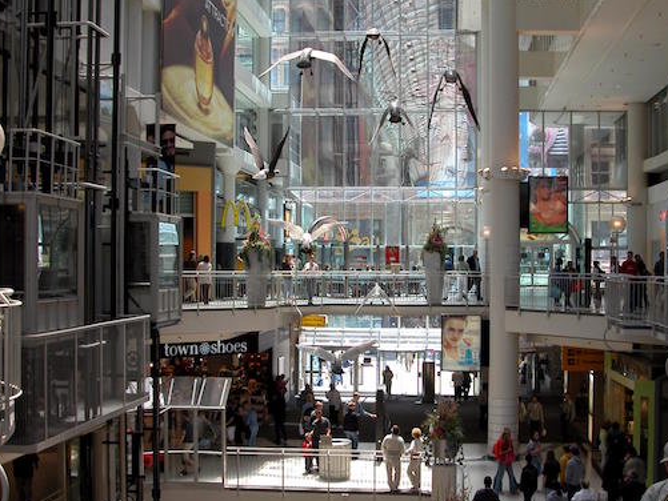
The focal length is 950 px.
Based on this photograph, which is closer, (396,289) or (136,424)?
(136,424)

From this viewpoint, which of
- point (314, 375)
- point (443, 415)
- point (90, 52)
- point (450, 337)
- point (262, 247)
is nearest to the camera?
point (90, 52)

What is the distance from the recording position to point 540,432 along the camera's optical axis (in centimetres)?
2173

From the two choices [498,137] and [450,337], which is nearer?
[498,137]

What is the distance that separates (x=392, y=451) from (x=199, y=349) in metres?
7.81

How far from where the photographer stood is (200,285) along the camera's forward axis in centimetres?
2403

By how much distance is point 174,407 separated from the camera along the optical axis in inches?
794

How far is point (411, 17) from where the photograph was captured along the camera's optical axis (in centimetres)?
4520

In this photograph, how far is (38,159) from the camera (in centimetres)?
1225

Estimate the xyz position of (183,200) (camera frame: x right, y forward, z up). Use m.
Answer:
(-5.18, 32.95, 1.72)

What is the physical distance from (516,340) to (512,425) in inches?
90.9

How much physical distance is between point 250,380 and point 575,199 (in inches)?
670

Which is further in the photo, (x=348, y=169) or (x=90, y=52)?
(x=348, y=169)

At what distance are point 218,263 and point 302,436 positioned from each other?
10.8 m

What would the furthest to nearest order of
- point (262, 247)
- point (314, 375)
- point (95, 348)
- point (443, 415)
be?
point (314, 375), point (262, 247), point (443, 415), point (95, 348)

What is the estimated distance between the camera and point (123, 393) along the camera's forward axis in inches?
510

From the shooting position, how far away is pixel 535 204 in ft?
98.0

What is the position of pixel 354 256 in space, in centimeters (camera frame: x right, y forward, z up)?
(98, 4634, -29)

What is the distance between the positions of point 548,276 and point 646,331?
20.4 feet

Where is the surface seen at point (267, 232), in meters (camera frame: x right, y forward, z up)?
(-2.97, 42.50, 0.80)

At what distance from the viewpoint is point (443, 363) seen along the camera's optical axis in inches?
1286

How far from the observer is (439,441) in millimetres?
18495

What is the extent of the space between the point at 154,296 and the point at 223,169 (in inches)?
712
